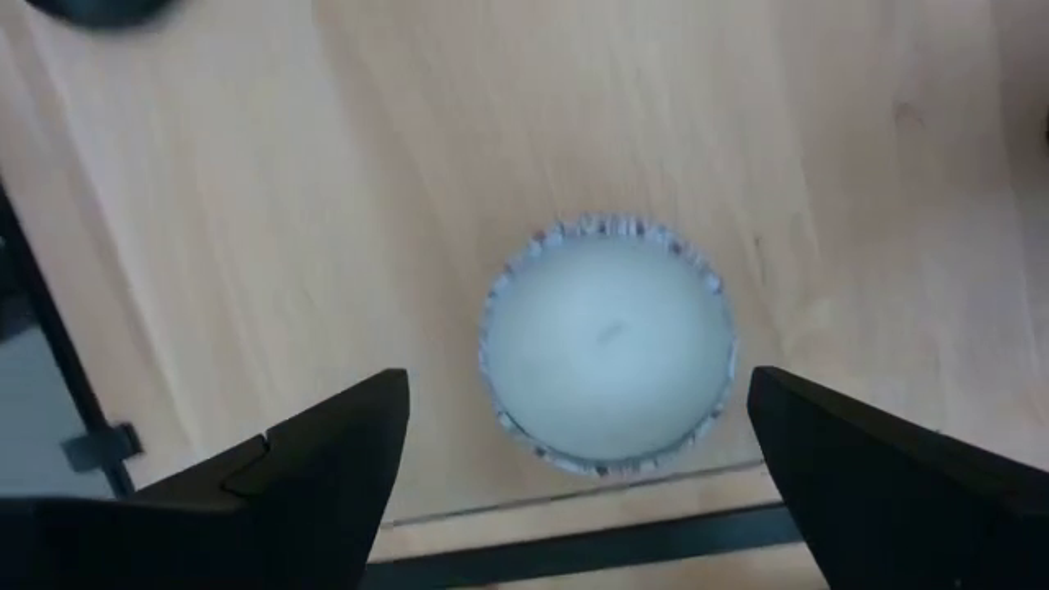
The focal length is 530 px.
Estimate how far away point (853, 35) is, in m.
0.258
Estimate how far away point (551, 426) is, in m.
0.128
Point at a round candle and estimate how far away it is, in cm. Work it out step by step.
Location: (610, 336)
Endpoints: (482, 349), (733, 349)
Size in pixels = 733 − 482 = 251 px
Physical size ≈ 5.7 cm
Depth = focal length × physical size ÷ size in pixels = 530 × 5.7 ÷ 251 = 12.0 cm
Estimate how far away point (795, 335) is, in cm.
29.0
